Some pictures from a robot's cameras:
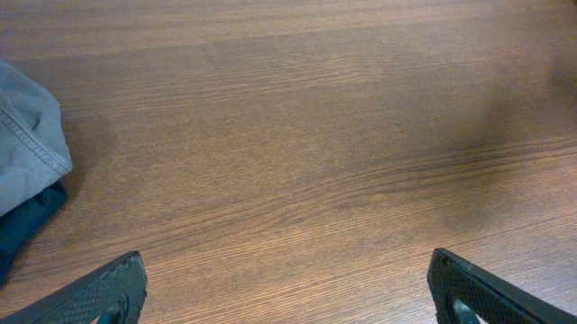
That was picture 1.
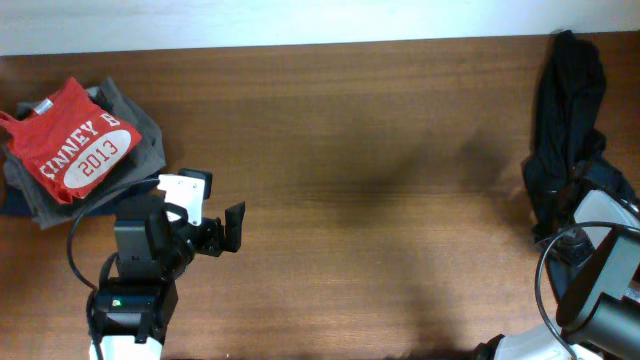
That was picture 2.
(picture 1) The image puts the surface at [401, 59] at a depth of 44 cm.
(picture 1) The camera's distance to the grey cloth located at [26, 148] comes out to 25 cm.
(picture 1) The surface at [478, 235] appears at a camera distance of 32 cm.
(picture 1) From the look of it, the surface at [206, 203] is 30 cm from the camera.
